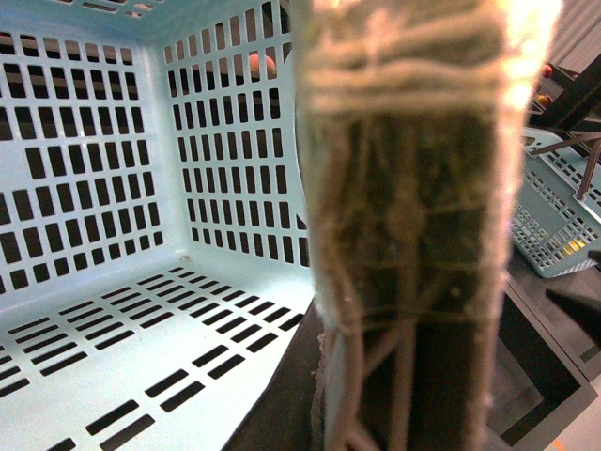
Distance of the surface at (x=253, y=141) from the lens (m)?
approximately 0.266 meters
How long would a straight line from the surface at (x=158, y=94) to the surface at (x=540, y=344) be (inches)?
approximately 28.2 inches
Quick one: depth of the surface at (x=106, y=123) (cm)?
approximately 29.2 centimeters
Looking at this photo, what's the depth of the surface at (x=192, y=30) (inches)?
approximately 10.4 inches
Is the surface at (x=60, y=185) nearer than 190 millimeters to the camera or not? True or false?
false
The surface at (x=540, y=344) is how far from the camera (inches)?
approximately 25.8 inches
